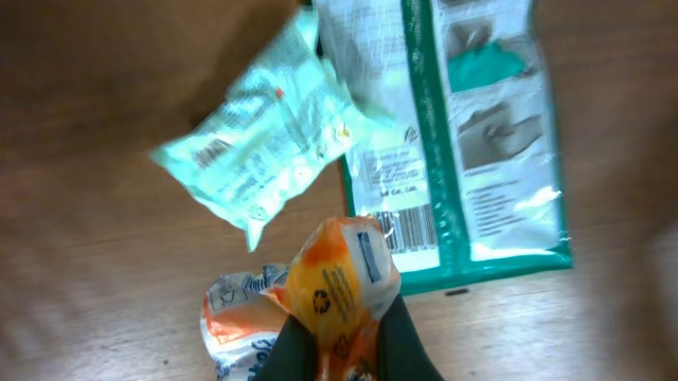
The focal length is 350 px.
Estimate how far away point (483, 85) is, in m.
0.207
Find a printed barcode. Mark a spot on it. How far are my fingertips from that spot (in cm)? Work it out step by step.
Where the fingertips would meet: at (336, 312), depth ≈ 9.5 cm
Printed barcode: at (408, 225), depth ≈ 21.8 cm
Ahead = object depth - fingertip depth = 21.8 - 9.5 = 12.3 cm
Right of the fingertips ≈ 4.4 cm
Down from the fingertips ≈ -1.2 cm
Straight-line distance = √(ahead² + right² + down²) = √(12.3² + 4.4² + (-1.2)²) = 13.1 cm
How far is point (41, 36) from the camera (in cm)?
20.6
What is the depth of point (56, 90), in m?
0.212
